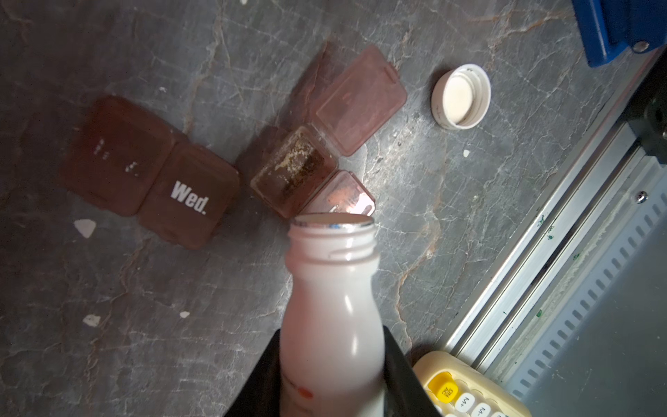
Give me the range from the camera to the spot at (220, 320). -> Looks like 14.1 cm.
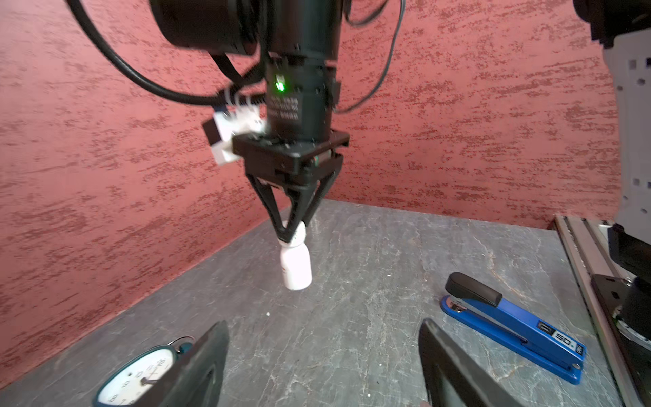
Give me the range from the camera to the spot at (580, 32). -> Looks like 42.2 cm.
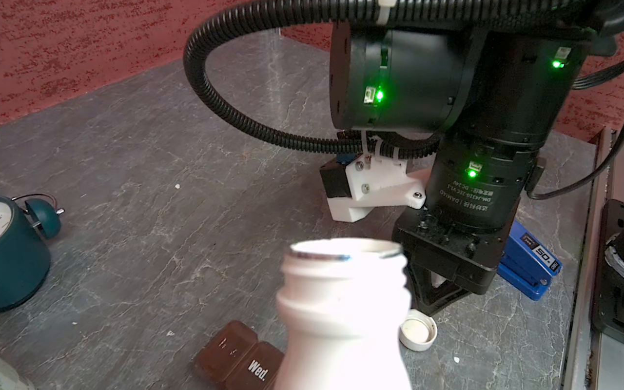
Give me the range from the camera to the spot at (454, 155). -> Looks like 19.0 cm.
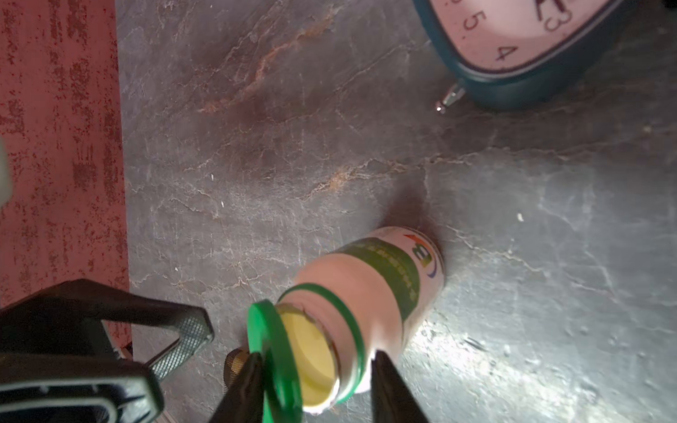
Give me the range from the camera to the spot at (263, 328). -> Looks like 9.5 cm.
